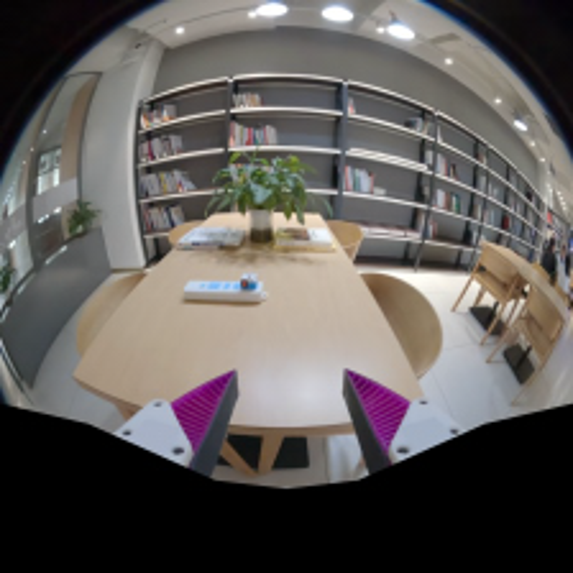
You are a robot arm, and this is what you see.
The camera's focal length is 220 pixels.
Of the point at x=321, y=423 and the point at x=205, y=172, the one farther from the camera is the point at x=205, y=172.
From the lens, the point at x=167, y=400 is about 0.28 meters away.
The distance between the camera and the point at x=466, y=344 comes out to 1.32 meters.
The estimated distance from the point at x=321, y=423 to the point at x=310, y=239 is 0.65 meters.
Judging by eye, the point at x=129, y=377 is 0.31 meters from the camera.
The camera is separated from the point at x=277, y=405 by 0.30 meters.
